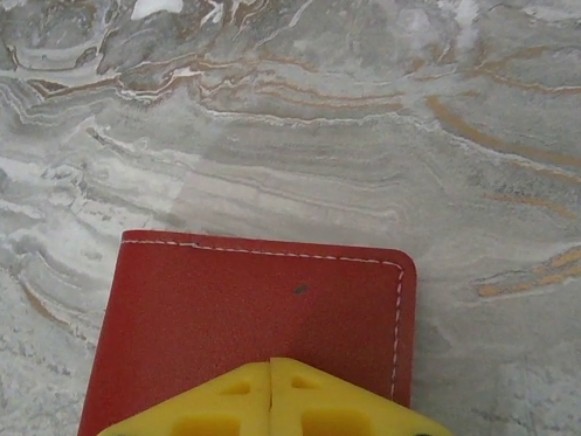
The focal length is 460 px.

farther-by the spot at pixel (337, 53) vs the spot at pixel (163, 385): 2 centimeters
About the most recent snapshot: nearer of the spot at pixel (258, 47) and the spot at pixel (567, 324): The spot at pixel (567, 324)
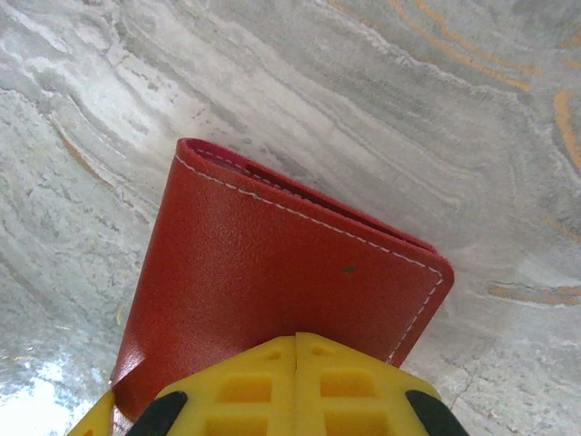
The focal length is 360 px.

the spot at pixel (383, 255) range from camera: 8 centimeters
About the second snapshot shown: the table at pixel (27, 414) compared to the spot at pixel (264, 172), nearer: The spot at pixel (264, 172)
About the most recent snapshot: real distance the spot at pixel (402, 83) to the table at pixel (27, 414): 19 centimeters
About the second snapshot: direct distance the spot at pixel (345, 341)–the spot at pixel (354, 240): 3 centimeters
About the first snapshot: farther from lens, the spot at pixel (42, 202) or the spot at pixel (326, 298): The spot at pixel (42, 202)
